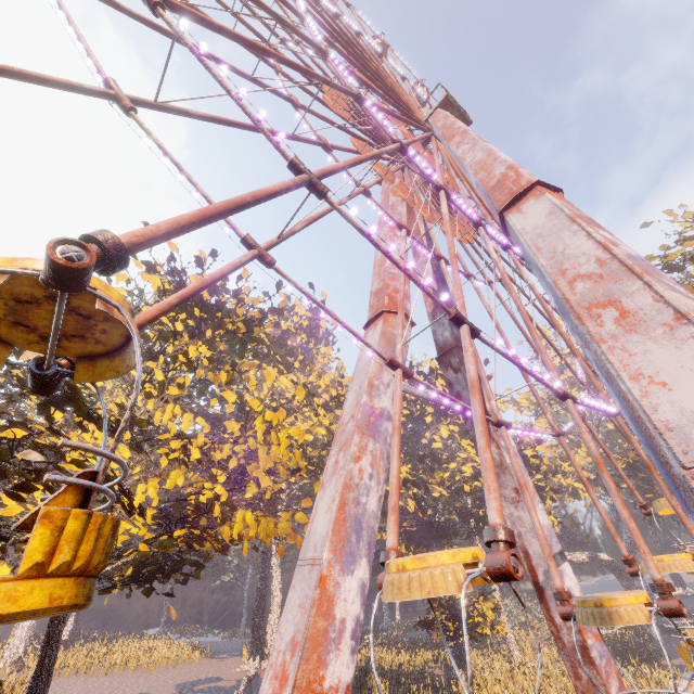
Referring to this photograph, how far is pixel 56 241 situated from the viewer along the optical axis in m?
2.67

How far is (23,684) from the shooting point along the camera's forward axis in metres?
24.8

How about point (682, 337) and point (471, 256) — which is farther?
point (471, 256)

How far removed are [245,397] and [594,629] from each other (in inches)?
1553

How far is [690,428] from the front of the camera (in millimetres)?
3580

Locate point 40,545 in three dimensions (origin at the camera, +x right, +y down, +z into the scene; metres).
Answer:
(-1.83, 1.19, 2.07)

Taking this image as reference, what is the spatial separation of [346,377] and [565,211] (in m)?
42.4

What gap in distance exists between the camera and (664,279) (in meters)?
5.15

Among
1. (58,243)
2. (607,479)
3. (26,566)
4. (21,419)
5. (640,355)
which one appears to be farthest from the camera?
(21,419)

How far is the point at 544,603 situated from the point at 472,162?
1603 centimetres

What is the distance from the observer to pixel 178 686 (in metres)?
25.8

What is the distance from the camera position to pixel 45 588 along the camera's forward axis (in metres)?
2.08

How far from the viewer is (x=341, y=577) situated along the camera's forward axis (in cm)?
704

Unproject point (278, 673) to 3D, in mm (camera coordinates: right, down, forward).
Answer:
(-1244, 5907, 6270)

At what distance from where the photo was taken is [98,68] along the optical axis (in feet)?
24.3

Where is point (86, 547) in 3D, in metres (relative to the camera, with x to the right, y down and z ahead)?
(-1.75, 1.34, 2.33)

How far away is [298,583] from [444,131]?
17.9 m

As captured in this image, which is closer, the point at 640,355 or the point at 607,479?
the point at 640,355

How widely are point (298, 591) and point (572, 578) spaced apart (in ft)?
35.4

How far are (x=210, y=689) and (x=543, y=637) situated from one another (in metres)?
41.7

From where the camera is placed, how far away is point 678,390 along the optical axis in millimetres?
3861

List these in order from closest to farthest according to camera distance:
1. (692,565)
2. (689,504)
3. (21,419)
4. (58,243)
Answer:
1. (58,243)
2. (689,504)
3. (692,565)
4. (21,419)

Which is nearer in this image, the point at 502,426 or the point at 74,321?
the point at 74,321
